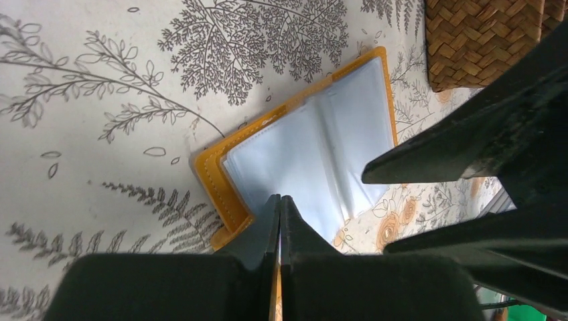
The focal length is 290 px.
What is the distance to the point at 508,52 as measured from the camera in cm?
21.3

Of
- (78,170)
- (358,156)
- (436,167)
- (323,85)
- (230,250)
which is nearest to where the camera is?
(230,250)

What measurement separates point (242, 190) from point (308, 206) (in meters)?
0.049

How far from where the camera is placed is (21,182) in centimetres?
9.2

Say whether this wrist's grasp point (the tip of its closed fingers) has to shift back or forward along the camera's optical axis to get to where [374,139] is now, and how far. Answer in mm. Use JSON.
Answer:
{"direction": "forward", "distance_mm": 58}

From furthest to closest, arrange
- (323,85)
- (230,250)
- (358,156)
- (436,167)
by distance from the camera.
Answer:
(358,156), (323,85), (436,167), (230,250)

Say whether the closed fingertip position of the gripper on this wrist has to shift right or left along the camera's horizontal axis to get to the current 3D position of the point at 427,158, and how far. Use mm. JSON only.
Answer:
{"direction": "right", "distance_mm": 70}

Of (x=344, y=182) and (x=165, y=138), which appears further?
(x=344, y=182)

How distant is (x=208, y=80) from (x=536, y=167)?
158 mm

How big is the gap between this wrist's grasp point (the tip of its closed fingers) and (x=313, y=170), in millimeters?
33

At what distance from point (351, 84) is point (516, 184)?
10.4 cm

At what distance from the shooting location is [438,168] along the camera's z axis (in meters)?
0.145

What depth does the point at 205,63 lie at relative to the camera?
4.95 inches

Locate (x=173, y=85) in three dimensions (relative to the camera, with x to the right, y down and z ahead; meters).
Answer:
(-0.046, -0.032, 0.118)

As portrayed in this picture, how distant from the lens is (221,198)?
0.447 ft

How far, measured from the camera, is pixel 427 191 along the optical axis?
316 millimetres

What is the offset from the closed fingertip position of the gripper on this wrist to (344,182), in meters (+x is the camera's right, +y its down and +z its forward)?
(0.041, -0.006, 0.040)

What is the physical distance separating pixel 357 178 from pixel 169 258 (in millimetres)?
175

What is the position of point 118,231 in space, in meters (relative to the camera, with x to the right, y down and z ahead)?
(-0.066, 0.027, 0.113)

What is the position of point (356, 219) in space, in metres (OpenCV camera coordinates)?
(0.056, 0.044, 0.228)

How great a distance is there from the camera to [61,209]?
0.328 ft

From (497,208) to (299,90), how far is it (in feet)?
1.933

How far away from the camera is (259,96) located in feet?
0.484

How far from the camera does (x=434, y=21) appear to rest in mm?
238

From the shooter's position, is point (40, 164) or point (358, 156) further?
point (358, 156)

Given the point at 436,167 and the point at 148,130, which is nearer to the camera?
the point at 148,130
